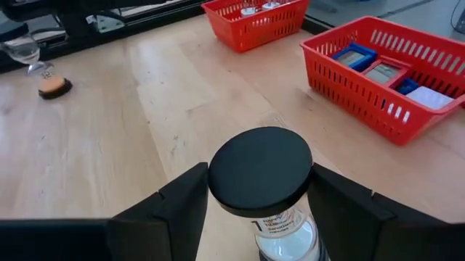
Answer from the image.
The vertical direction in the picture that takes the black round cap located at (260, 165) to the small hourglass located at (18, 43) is up.
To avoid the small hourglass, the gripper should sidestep right.
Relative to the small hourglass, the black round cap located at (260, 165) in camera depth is closer.
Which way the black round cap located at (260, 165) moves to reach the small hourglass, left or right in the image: left.
